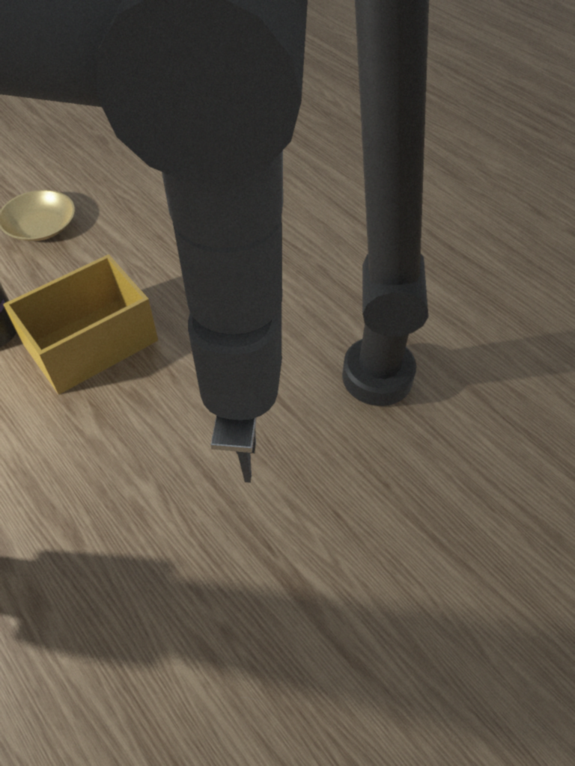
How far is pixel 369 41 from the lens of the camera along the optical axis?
471 millimetres

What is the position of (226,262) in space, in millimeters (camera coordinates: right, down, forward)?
(-25, -50, 271)

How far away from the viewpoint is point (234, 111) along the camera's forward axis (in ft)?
0.666

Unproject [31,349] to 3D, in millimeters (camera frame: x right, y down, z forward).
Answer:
(-310, -40, 792)

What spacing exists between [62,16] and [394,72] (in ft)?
1.124

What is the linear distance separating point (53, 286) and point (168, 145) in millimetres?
655

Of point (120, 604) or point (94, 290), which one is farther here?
point (94, 290)

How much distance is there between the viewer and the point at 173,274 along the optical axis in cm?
93.6

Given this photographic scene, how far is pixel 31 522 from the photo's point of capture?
27.99 inches

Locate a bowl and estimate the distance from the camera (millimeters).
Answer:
(37,215), 1005 millimeters

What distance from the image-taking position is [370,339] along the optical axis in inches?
29.18

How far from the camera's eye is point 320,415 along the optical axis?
795 millimetres

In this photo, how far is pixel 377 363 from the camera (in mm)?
763

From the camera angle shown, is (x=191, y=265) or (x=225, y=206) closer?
(x=225, y=206)

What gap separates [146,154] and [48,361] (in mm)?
595

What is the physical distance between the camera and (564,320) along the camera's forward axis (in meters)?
0.888

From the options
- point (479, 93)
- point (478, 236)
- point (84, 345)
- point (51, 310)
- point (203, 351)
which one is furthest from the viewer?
point (479, 93)

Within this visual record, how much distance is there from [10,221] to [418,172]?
0.681 meters
